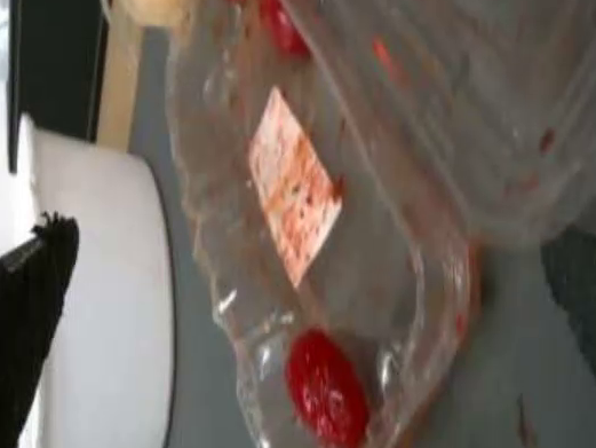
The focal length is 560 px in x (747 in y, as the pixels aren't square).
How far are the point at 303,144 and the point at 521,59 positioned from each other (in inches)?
4.07

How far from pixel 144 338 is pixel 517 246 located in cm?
27.6

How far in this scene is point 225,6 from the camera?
0.302 m

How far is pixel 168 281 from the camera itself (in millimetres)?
387

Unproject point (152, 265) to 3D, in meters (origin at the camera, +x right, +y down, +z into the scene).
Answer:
(-0.101, 0.022, 0.381)

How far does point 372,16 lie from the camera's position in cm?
19.8

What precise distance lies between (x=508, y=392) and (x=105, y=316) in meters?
0.267

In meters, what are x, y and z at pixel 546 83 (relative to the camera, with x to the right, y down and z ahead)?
(0.063, -0.027, 0.146)

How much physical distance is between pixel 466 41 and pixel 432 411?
86 mm

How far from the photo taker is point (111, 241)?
14.48 inches

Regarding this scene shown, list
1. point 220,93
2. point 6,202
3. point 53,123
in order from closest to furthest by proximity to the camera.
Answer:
point 220,93
point 53,123
point 6,202

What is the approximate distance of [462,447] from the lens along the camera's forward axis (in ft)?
0.558

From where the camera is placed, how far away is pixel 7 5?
58.1cm

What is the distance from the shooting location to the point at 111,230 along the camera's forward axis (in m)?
0.371

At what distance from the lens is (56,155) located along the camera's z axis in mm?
379

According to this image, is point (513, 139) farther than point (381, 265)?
No

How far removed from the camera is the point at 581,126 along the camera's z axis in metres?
0.138

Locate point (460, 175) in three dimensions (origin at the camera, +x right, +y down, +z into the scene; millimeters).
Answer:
(47, -10, 166)

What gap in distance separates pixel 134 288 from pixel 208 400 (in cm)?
7.8

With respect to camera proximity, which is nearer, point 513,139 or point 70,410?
point 513,139

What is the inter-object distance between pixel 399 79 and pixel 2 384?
0.139m

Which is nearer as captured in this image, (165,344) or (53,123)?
(165,344)

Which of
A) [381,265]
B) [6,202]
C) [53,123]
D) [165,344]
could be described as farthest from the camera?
[6,202]
